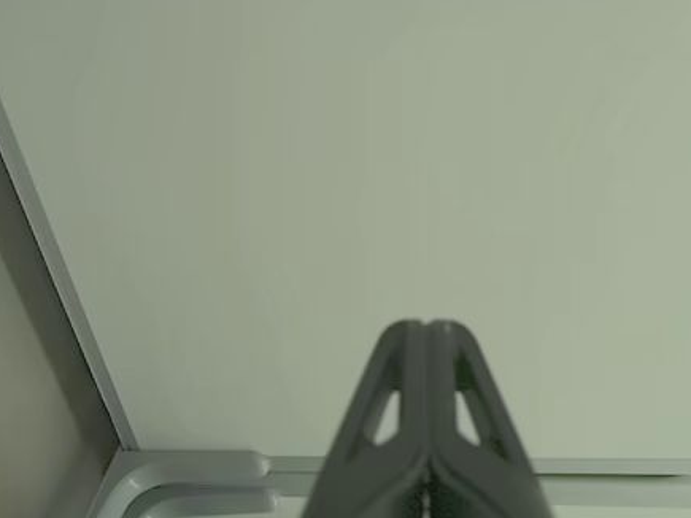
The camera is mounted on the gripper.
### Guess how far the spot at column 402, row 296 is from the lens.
81.2 centimetres

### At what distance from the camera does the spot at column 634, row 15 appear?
65.0 centimetres

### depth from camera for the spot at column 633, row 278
76.8 centimetres

